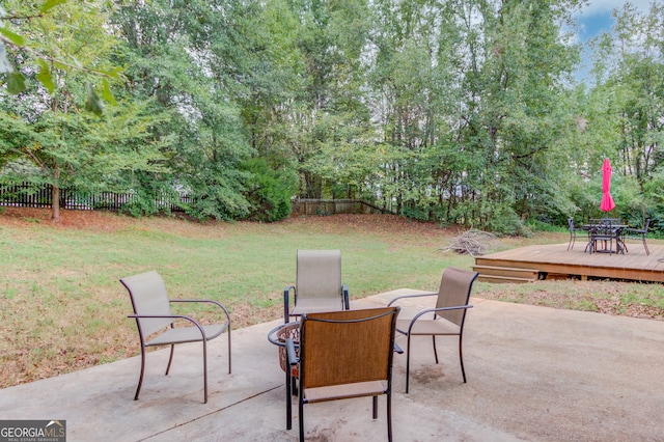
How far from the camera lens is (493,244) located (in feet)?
35.8

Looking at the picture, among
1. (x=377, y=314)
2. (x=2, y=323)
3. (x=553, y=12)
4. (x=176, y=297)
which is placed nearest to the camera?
(x=377, y=314)

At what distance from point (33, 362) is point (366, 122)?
14992mm

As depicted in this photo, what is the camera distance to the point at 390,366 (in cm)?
194

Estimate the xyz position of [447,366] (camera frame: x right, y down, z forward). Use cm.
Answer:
(89, 113, 302)

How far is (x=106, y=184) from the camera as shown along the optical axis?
10852mm

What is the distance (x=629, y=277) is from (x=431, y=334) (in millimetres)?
5112

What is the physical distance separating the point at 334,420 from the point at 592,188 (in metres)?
17.0

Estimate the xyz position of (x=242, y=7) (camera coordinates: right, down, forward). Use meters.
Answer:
(-3.34, -7.93, 14.52)

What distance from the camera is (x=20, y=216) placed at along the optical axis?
31.3ft

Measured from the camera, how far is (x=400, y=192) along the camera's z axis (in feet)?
52.2

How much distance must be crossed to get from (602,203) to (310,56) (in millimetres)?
13254

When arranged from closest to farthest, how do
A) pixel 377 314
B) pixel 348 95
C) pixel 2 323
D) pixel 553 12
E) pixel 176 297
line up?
pixel 377 314
pixel 2 323
pixel 176 297
pixel 553 12
pixel 348 95

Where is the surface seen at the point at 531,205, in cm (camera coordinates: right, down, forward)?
(761, -57, 1487)

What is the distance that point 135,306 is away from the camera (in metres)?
2.51

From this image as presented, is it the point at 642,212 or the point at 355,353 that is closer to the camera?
the point at 355,353

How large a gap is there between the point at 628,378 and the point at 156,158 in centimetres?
1126

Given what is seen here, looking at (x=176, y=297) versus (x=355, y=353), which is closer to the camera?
(x=355, y=353)

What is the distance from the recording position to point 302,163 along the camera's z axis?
1727 centimetres

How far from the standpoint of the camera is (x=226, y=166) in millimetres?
14516

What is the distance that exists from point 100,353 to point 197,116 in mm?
11044

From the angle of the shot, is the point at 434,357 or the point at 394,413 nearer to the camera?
the point at 394,413

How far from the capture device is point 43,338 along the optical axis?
386cm
